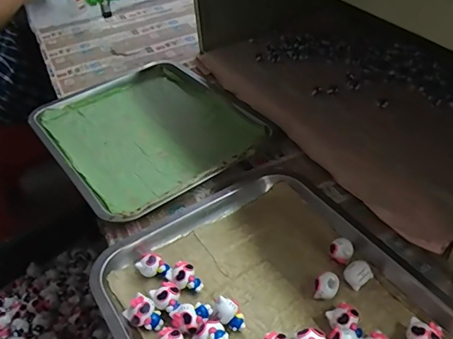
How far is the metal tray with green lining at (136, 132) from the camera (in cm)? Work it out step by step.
Endpoints: (83, 197), (248, 106)
Real size ≈ 28.2 cm
Apparent size = sqrt((248 - 83)^2 + (197 - 106)^2) = 188 px
Focal length ≈ 440 px
Distance = focal length * real size / apparent size = 440 * 28.2 / 188 = 66.0 cm
